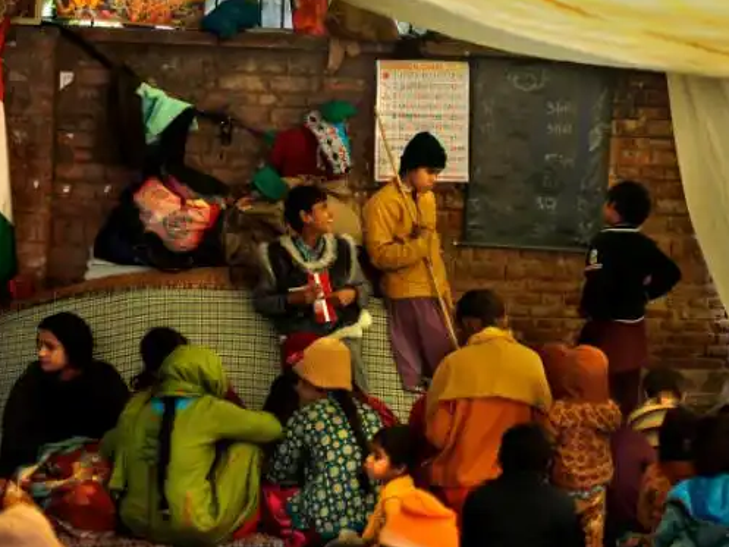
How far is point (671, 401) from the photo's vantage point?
17.1 feet

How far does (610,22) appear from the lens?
3.49 metres

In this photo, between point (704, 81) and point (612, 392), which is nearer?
point (704, 81)

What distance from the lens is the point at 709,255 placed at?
421 centimetres

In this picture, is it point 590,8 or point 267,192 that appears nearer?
point 590,8

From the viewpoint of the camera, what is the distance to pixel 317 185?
6.82 meters

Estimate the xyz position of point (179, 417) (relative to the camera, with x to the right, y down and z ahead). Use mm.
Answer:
(-653, 508, 5172)

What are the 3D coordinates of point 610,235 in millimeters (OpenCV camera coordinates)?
(1069, -165, 6218)

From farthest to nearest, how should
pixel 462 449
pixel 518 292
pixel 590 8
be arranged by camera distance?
pixel 518 292
pixel 462 449
pixel 590 8

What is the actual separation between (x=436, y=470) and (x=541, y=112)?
8.68 feet

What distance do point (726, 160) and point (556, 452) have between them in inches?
57.6

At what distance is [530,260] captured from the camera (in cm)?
734

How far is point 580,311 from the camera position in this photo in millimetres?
6451

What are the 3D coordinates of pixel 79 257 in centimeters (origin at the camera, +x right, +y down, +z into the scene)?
(-139, -8, 714)

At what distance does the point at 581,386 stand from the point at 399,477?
0.96 metres

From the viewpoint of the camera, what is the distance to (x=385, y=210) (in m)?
6.35

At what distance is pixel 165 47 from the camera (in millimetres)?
7121

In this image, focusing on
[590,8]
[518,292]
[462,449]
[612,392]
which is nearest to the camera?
[590,8]

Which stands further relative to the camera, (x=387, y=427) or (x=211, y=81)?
(x=211, y=81)

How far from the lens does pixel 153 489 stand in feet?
17.0

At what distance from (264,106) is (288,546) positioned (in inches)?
104

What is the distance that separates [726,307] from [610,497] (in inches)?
47.8

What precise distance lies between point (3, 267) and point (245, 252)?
42.4 inches
